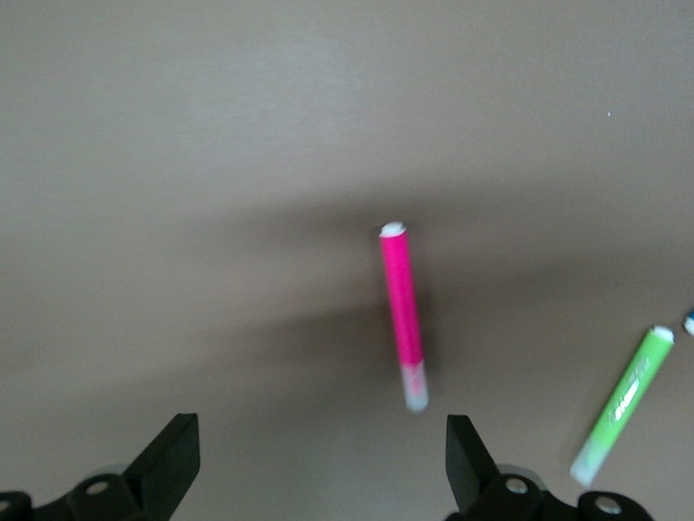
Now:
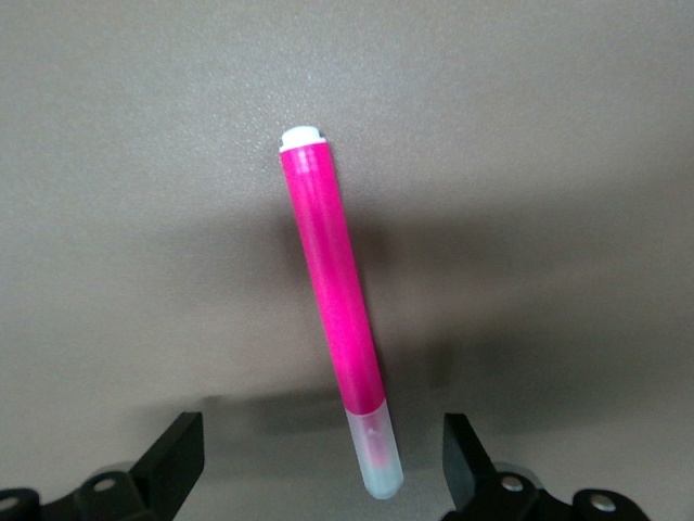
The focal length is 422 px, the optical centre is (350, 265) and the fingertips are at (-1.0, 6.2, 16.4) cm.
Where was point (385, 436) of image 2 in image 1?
[421, 379]
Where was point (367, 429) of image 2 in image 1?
[411, 375]
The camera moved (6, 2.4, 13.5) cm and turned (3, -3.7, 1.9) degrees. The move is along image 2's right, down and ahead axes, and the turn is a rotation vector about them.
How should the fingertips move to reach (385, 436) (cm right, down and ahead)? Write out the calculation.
Same point in image 1: (421, 379)
Lens distortion: small
With the camera's turn undone = (421, 379) rotated by (-3, 3.7, -1.9) degrees = (455, 402)
Disparity in x = 455 − 385 = 70 px
Pixels from centre = 455 − 350 = 105 px
Depth = (focal length × move right − pixels from centre × move ahead) / disparity = (422 × 6 − 105 × 13.5) / 70 = (2532 − 1417.5) / 70 = 1114.5 / 70 = 15.9 cm
Right of the camera = (x − centre x) × depth / focal length = (385 − 350) × 15.9 / 422 = 1.3 cm
Down from the camera = (y − centre y) × depth / focal length = (436 − 265) × 15.9 / 422 = 6.4 cm
From the fingertips = (right, down, depth) − fingertips = (1.3, 6.4, 15.9) − (-1.0, 6.2, 16.4) = (2.3, 0.2, -0.5) cm
Between the fingers? maybe
